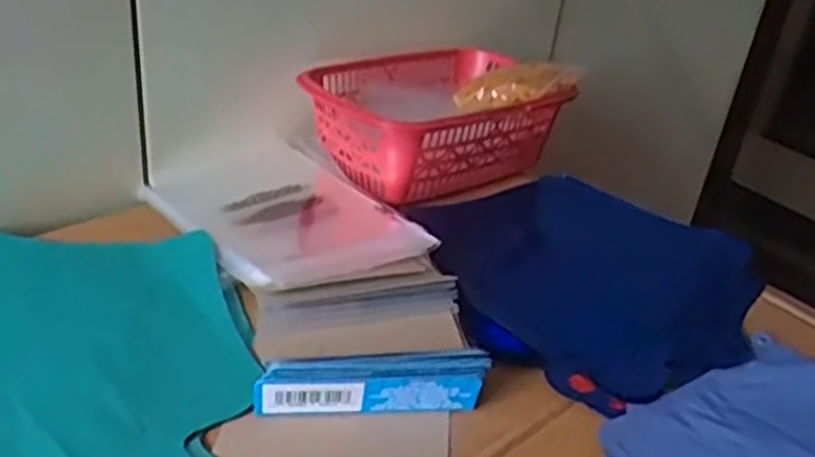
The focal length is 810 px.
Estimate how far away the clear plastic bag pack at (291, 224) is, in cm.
58.5
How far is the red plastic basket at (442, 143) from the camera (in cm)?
67.1
